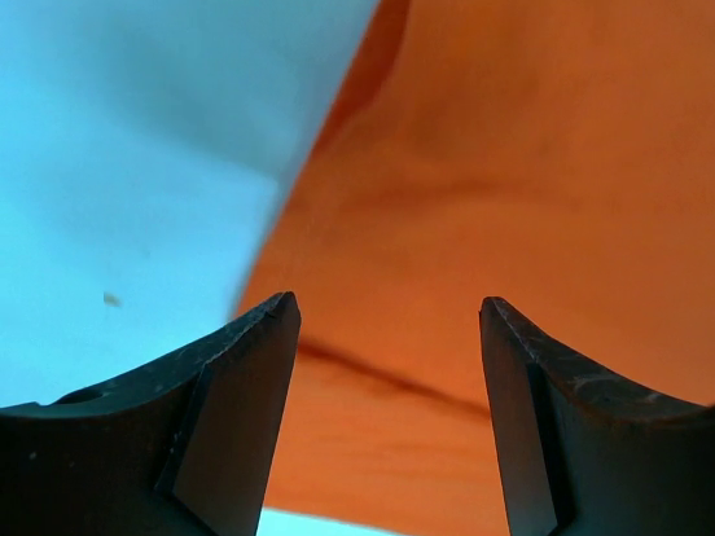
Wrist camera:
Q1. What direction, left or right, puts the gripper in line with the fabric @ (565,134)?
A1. right

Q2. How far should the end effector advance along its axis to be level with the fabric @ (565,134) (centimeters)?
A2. 6.1

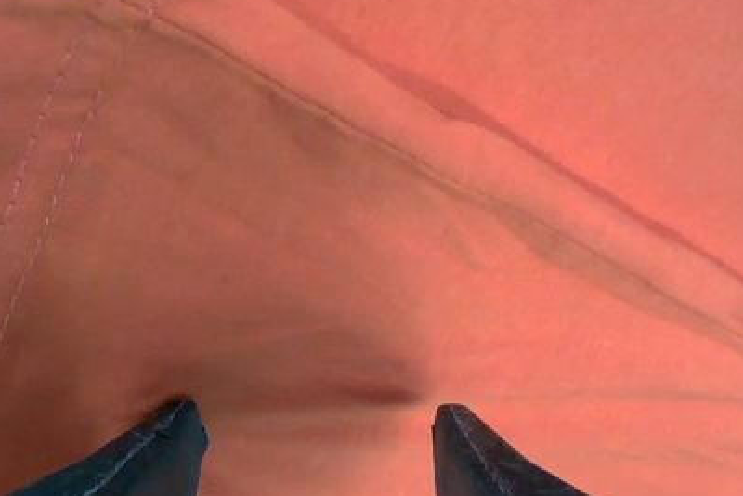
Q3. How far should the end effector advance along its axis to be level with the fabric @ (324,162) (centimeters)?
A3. 2.7

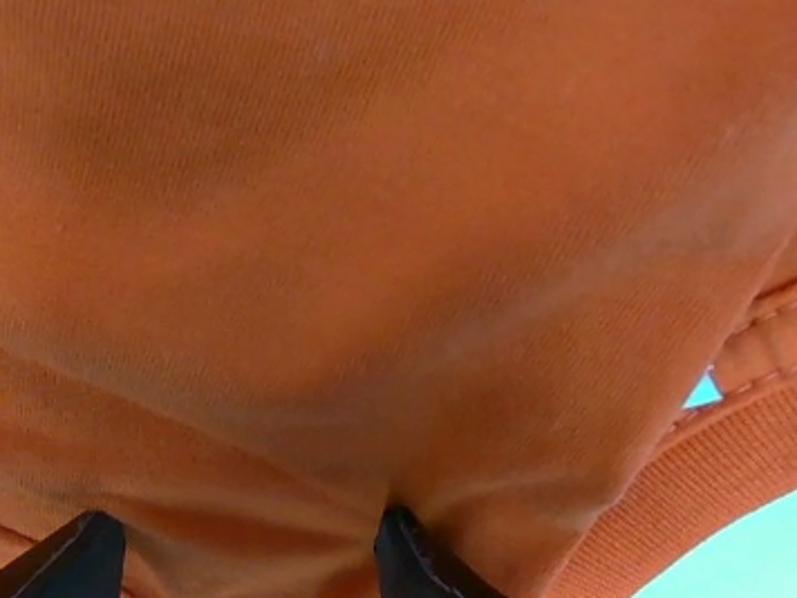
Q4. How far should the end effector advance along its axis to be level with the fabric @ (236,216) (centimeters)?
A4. 0.6

